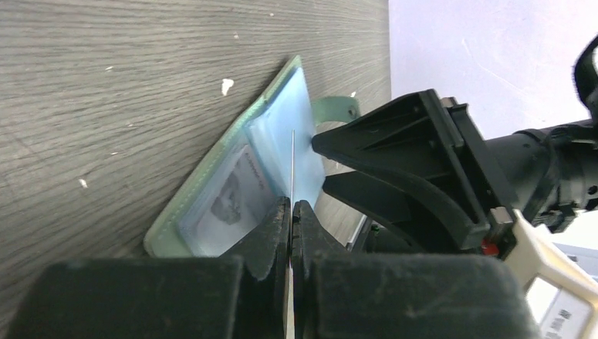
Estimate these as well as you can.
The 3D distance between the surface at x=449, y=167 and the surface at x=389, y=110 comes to 2.2 inches.
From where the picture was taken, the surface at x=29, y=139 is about 3.3 inches away.
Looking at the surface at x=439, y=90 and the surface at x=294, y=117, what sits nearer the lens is the surface at x=294, y=117.
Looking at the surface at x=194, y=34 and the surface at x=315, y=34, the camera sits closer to the surface at x=194, y=34.
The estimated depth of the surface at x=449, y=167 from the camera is 7.2 inches.
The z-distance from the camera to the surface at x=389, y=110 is 8.5 inches.
